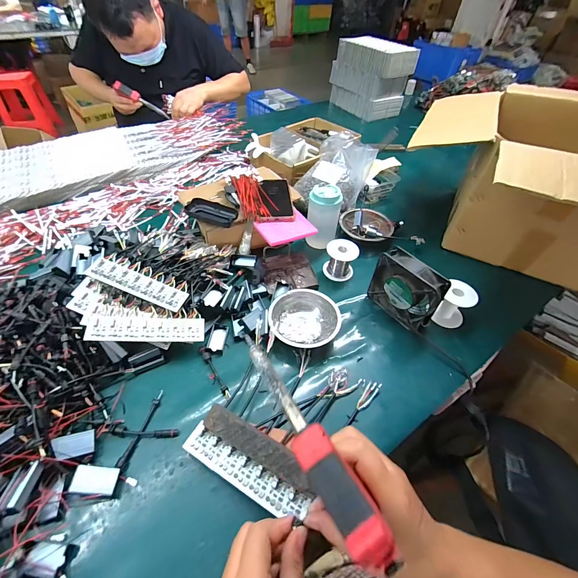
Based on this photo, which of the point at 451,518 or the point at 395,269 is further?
the point at 451,518

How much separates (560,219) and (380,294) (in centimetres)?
34.3

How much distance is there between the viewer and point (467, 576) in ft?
0.90

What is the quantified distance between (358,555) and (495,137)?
69.3 centimetres

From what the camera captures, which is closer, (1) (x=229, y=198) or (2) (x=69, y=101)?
(1) (x=229, y=198)

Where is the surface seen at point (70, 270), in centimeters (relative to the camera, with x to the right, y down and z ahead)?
(-41.9, -3.7, 55.6)

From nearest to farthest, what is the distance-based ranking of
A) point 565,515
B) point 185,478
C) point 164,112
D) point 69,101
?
point 185,478, point 565,515, point 164,112, point 69,101

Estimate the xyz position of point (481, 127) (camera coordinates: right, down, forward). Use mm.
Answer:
(406, -347, 645)

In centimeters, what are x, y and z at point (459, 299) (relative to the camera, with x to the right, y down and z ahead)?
(30.5, 1.6, 56.6)

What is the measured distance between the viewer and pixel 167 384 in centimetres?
49.4

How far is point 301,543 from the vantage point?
10.88 inches

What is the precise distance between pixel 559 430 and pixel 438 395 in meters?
0.43

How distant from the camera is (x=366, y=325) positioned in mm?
612

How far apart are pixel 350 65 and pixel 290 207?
1.05 meters

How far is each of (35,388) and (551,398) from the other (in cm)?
101.0

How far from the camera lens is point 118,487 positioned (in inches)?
15.77

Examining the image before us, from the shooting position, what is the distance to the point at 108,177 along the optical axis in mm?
817

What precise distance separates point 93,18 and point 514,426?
1.48 metres

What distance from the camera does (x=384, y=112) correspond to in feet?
4.45

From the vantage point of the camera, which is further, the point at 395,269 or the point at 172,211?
the point at 172,211

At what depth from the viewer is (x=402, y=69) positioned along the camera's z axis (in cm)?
123.9

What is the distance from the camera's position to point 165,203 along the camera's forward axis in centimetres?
79.2

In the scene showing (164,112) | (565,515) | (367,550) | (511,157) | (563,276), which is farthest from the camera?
(164,112)
